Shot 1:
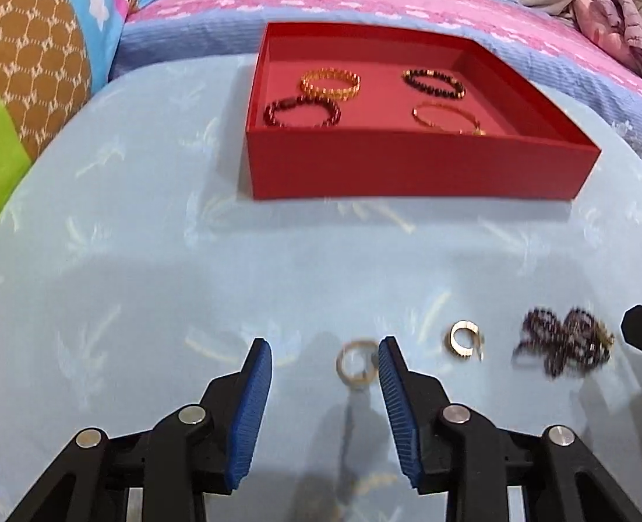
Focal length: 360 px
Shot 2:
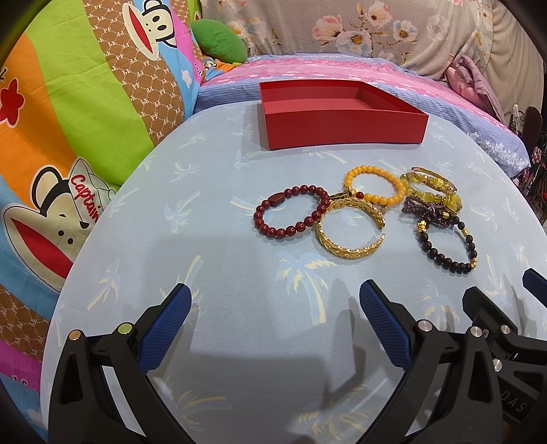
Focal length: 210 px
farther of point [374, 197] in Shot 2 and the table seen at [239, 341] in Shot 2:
point [374, 197] in Shot 2
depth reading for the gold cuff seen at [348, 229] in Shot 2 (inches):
6.3
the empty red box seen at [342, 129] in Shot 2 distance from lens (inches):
9.1
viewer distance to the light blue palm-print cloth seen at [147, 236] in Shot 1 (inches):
7.3
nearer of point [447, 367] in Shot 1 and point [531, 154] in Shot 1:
point [447, 367] in Shot 1
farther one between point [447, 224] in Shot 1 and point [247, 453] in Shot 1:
point [447, 224] in Shot 1
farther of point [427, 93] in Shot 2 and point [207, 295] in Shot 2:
point [427, 93] in Shot 2
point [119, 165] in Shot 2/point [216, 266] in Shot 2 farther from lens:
point [119, 165] in Shot 2
